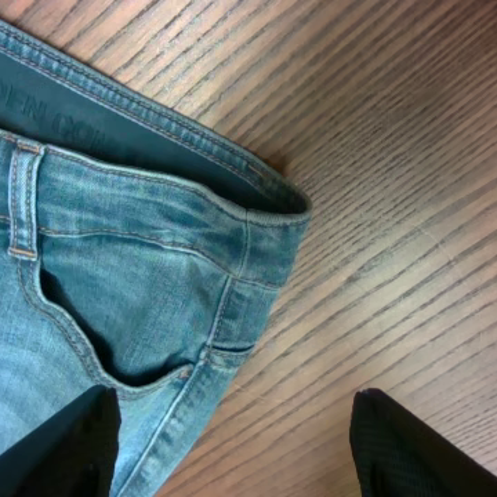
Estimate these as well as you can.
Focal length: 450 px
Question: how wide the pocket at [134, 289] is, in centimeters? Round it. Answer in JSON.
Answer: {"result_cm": 8}

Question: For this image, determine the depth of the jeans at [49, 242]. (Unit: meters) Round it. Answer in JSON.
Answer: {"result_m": 0.19}

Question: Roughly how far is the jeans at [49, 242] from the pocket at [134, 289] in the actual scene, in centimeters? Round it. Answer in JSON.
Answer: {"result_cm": 4}

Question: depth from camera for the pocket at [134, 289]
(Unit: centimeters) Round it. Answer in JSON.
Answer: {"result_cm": 20}

